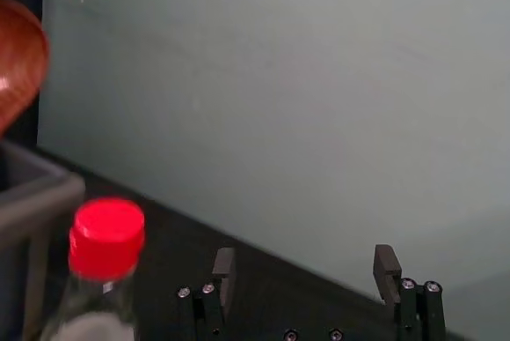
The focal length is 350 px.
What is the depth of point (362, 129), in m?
0.672
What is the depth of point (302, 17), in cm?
65.3
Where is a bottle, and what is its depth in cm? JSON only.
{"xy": [94, 312], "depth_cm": 16.1}
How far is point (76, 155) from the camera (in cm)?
87.3
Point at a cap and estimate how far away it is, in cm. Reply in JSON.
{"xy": [108, 228], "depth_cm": 15.0}
